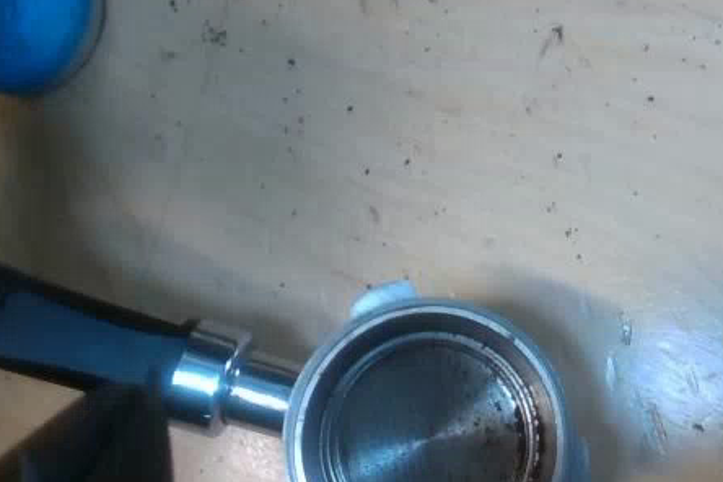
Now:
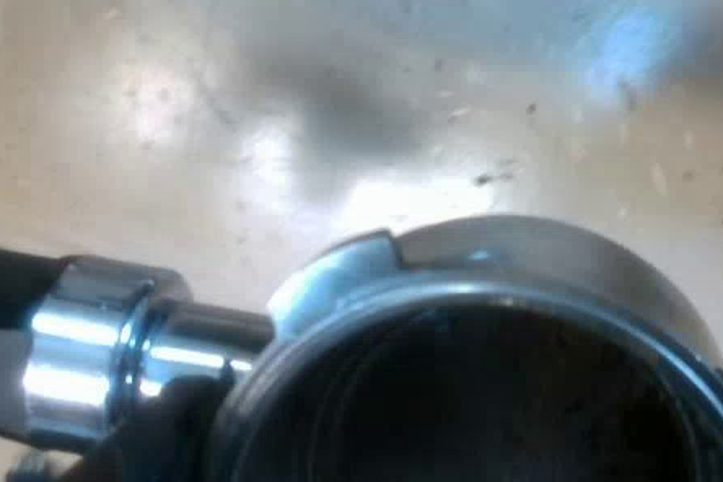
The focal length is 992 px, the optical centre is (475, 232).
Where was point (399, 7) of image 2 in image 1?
[369, 215]
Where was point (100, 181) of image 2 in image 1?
[7, 407]
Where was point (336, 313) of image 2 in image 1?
moved
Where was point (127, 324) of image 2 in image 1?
moved
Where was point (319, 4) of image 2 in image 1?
[282, 210]
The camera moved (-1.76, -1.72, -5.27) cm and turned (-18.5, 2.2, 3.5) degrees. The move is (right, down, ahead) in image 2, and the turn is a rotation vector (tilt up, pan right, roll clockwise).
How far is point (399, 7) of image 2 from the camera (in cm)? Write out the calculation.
Same point in image 1: (369, 215)
Lens distortion: small
With the camera's turn undone = (369, 215) rotated by (18.5, -2.2, -3.5) degrees = (311, -111)
Parallax in y = -111 - 7 = -118 px
Pixels from centre = -111 - 232 = -343 px
Depth = (focal length * move down - pixels from centre * move ahead) / parallax = (992 * (-1.72) - (-343) * (-5.27)) / (-118) = (-1706.24 - 1807.61) / (-118) = -3513.85 / (-118) = 29.8 cm
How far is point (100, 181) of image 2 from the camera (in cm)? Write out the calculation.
Same point in image 1: (7, 407)
Lens distortion: small
With the camera's turn undone = (7, 407) rotated by (18.5, -2.2, -3.5) degrees = (-34, 114)
Parallax in x = -34 - 100 = -134 px
Pixels from centre = -34 - 475 = -509 px
Depth = (focal length * move right - pixels from centre * move ahead) / parallax = (992 * (-1.76) - (-509) * (-5.27)) / (-134) = (-1745.92 - 2682.43) / (-134) = -4428.35 / (-134) = 33.0 cm
